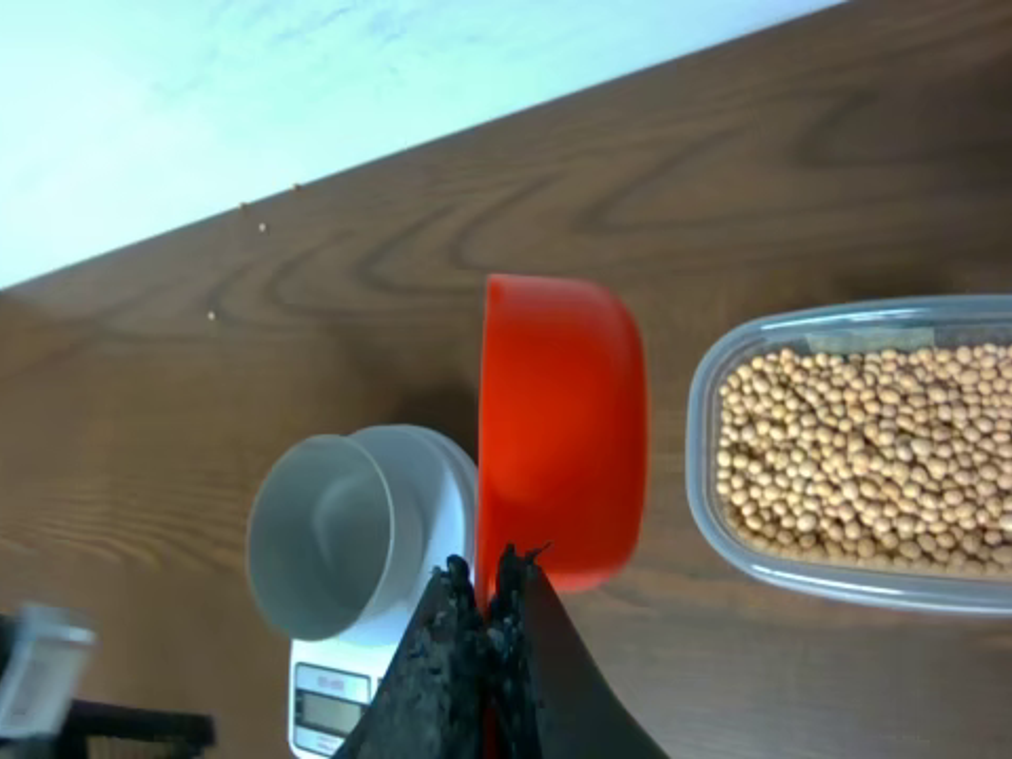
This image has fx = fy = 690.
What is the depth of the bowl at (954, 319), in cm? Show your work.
True size ≈ 12.0 cm
Edge pixels: (917, 298), (917, 608)
Size in pixels = 608 − 298 = 310 px
Depth = focal length × true size / size in pixels = 690 × 12.0 / 310 = 26.7 cm
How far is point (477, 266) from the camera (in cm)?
49.9
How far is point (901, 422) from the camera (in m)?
0.286
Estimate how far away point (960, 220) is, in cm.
33.8
